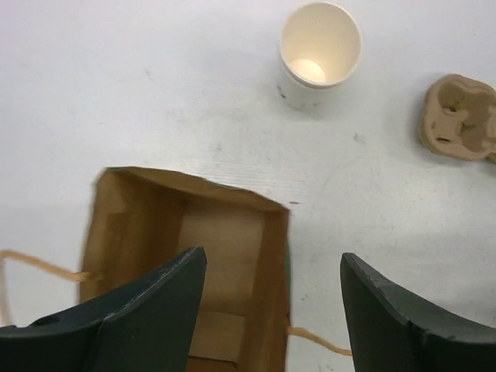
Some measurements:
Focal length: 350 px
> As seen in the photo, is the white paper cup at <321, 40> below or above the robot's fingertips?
Above
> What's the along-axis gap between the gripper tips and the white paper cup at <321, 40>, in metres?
0.304m
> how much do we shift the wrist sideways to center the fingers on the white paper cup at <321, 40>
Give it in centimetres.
Right by 4.2cm
